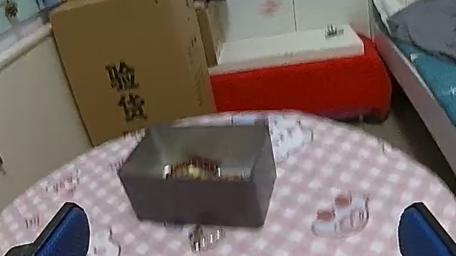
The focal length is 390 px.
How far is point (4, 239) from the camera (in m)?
0.39
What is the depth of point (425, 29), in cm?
135.2
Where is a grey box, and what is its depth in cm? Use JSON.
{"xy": [242, 149], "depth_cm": 43.3}
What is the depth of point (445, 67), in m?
1.18
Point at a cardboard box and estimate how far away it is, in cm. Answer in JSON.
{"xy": [207, 12], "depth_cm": 157.6}
